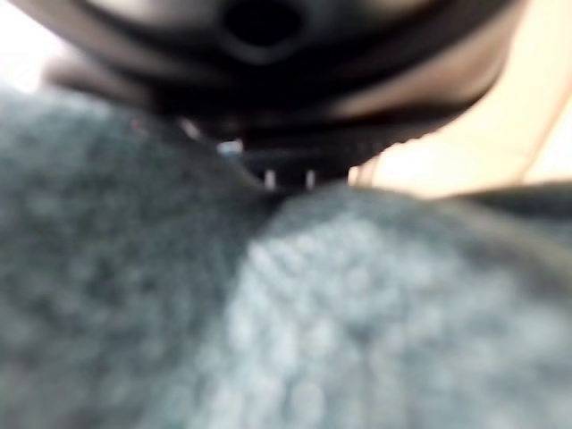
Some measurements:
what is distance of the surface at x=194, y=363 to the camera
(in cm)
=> 4.9 cm
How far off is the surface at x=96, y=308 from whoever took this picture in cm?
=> 6.2 cm
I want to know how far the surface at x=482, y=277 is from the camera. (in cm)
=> 4.2 cm
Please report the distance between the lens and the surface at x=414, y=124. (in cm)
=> 7.0 cm
